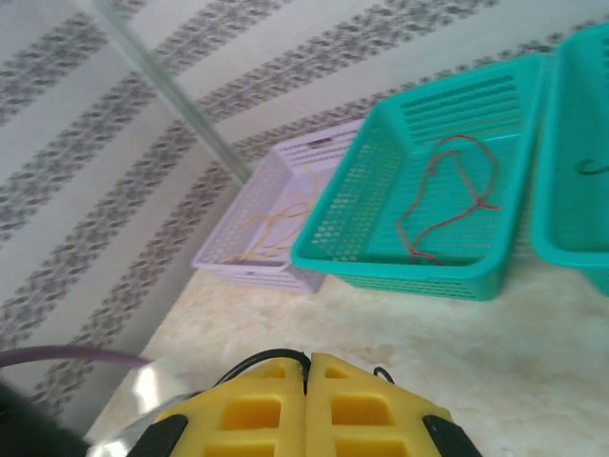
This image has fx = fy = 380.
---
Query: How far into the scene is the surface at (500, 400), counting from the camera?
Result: 33.6 centimeters.
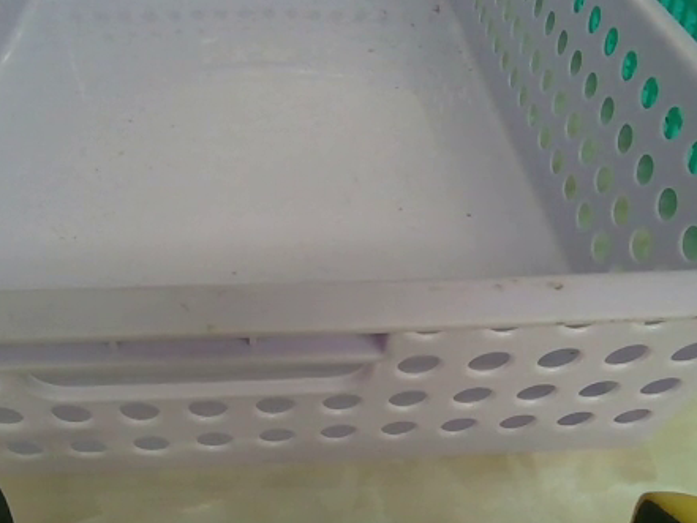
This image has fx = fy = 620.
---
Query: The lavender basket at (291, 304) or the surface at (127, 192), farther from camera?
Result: The surface at (127, 192).
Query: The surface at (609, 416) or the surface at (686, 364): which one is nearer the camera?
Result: The surface at (686, 364).
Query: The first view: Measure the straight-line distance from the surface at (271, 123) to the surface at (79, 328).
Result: 57.5 centimeters.
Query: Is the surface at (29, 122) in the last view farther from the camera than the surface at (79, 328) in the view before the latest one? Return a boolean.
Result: False
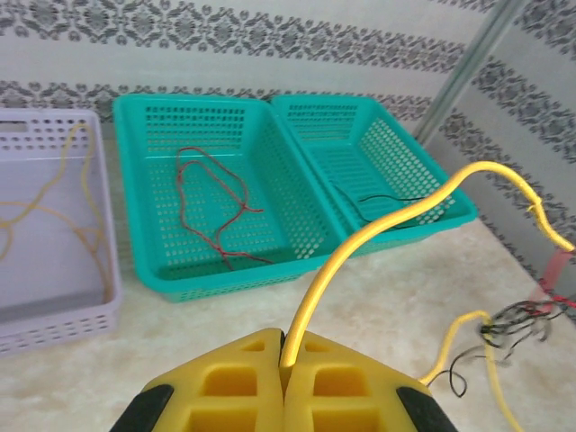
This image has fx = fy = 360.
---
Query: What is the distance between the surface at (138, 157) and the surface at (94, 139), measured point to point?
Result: 6.7 centimeters.
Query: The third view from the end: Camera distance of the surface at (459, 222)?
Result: 49.6 centimeters.
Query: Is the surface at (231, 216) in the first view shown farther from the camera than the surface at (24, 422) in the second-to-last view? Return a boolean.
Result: True
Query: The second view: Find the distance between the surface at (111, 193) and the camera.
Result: 23.5 centimeters.
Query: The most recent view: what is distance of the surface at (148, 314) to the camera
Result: 43.5 centimeters.
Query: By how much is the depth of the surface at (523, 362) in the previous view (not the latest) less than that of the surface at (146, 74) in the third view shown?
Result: 43.0 centimeters.
